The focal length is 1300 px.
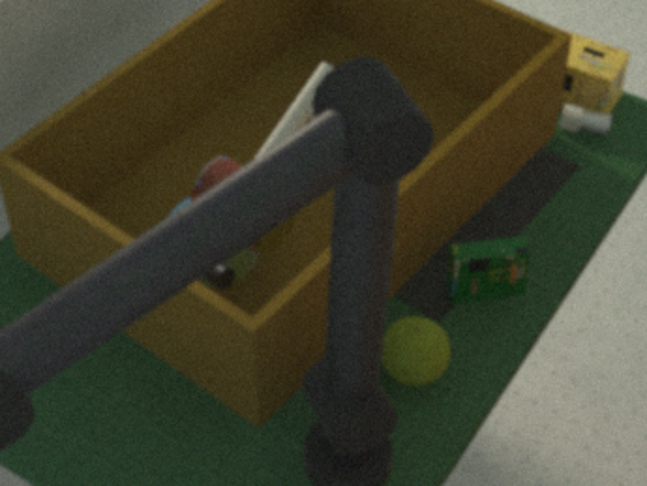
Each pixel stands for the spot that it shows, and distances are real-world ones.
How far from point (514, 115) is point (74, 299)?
0.765 meters

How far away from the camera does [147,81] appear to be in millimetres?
1617

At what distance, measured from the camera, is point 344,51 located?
1.853m

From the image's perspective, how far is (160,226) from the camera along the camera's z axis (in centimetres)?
100.4

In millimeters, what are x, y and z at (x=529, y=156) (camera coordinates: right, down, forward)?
(267, -113, 1704)

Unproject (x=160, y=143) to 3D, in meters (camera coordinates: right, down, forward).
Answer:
(-0.217, -0.132, 1.708)

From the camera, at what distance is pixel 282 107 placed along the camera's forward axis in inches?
69.78

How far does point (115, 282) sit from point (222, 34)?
2.555 feet

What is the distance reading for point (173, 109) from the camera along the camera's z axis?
1694mm

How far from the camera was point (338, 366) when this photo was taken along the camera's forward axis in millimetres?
1235

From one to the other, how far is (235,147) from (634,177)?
51.7 centimetres

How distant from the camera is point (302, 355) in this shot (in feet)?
4.685

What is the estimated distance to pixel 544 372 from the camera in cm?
248.3

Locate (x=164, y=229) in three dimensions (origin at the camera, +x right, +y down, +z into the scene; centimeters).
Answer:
(-12.3, -1.0, 99.7)

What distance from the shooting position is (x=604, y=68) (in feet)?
5.630
